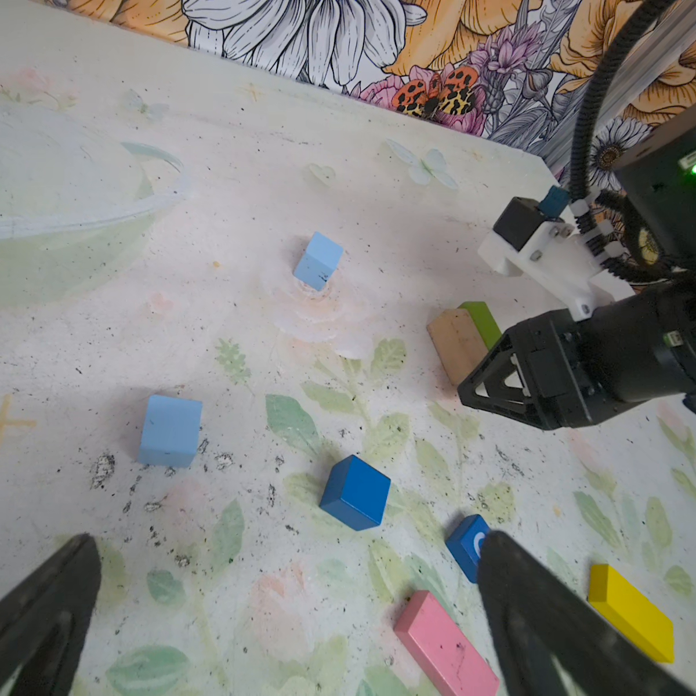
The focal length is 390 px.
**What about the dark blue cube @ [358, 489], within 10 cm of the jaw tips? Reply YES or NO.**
NO

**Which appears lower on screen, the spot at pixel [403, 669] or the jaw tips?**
the spot at pixel [403, 669]

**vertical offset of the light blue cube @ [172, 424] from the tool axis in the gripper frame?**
down by 5.3 cm

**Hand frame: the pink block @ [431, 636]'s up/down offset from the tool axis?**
down by 16.6 cm

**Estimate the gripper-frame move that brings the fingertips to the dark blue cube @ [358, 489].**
right by 4.3 cm, down by 10.1 cm and forward by 11.5 cm

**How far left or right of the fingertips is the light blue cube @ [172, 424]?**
left by 6.5 cm

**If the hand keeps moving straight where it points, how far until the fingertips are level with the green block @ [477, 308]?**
28.7 cm

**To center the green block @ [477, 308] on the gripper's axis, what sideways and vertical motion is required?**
right by 18.4 cm and down by 6.1 cm

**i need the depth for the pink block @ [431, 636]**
23.2 cm

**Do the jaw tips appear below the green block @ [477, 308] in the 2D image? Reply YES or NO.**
YES

